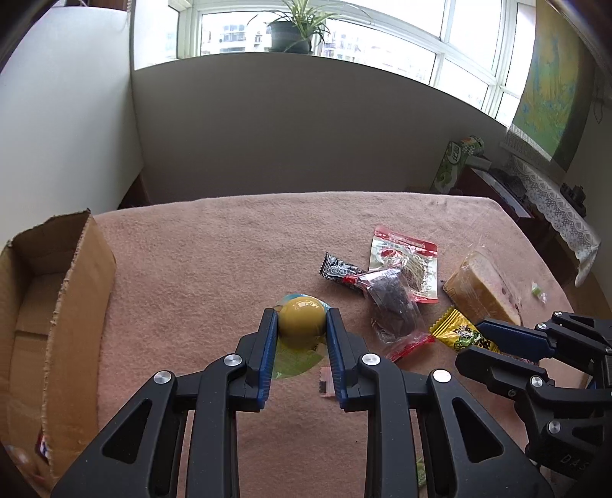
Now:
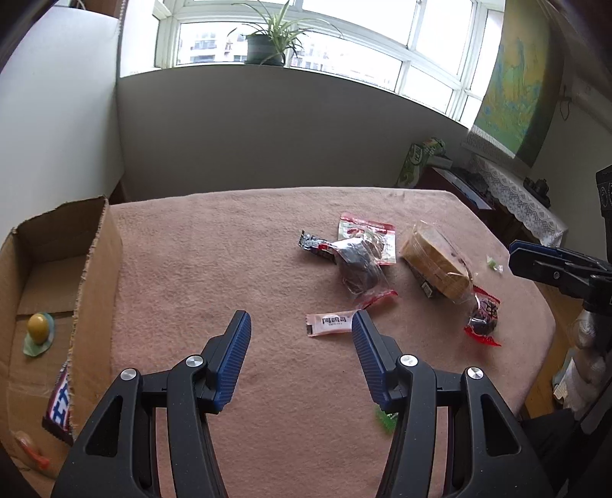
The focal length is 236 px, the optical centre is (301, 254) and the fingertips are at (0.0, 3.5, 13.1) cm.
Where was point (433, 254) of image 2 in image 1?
[485, 296]
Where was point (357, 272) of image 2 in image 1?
[390, 316]
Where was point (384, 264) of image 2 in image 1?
[423, 301]
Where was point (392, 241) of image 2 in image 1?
[433, 267]
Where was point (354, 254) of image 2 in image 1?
[387, 293]
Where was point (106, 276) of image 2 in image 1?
[89, 306]
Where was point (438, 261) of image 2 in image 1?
[489, 305]
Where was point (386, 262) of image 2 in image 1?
[426, 299]
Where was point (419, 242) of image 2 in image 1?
[468, 280]
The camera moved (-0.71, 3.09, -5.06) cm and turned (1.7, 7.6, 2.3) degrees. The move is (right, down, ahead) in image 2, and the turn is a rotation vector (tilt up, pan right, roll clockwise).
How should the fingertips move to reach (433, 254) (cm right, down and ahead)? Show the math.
In image 1: (485, 296)
Lens distortion: too large to triangulate
Estimated depth ≈ 20.7 cm
Right of the camera ≈ 13.1 cm
Down from the camera ≈ 0.0 cm
Offset = (right, down, depth) − fingertips = (13.1, 0.0, 20.7) − (0.0, 3.5, 13.1) = (13.1, -3.5, 7.6) cm
Between the fingers? no
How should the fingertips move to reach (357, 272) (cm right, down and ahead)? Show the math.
In image 1: (390, 316)
Lens distortion: too large to triangulate
Estimated depth ≈ 20.9 cm
Right of the camera = (x − centre x) × depth / focal length = (357 − 301) × 20.9 / 236 = 5.0 cm
Down from the camera = (y − centre y) × depth / focal length = (272 − 254) × 20.9 / 236 = 1.6 cm
Offset = (right, down, depth) − fingertips = (5.0, 1.6, 20.9) − (0.0, 3.5, 13.1) = (5.0, -1.9, 7.8) cm
Between the fingers? no
